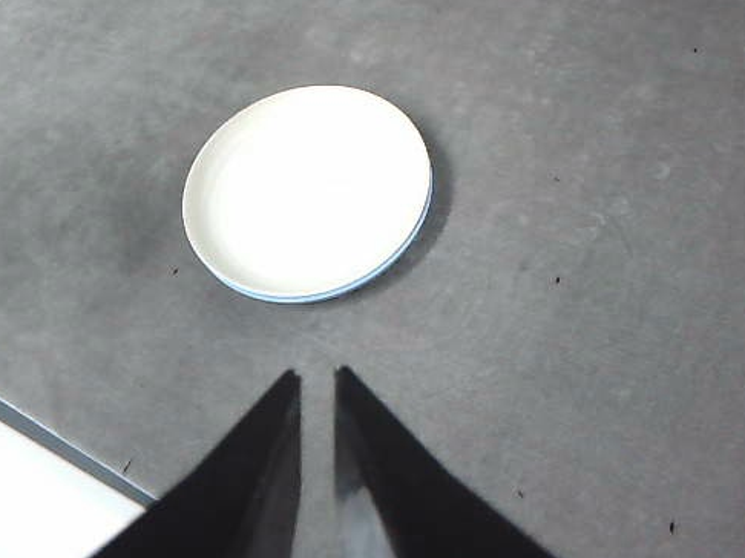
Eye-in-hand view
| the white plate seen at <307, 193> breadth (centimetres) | 19.9 |
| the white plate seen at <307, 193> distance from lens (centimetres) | 56.8 |
